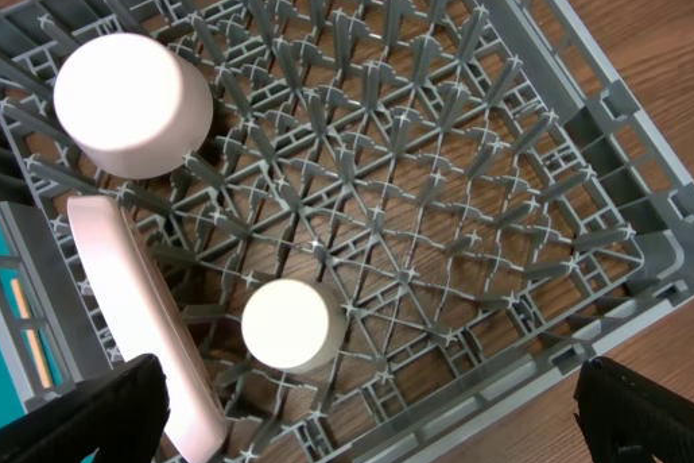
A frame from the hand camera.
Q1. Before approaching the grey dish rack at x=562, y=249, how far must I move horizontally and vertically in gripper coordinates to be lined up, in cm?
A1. right 18 centimeters, down 12 centimeters

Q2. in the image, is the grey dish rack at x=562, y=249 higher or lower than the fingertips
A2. higher

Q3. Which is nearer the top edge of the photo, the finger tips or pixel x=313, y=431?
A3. the finger tips

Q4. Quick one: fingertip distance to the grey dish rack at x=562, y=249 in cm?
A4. 36 centimeters

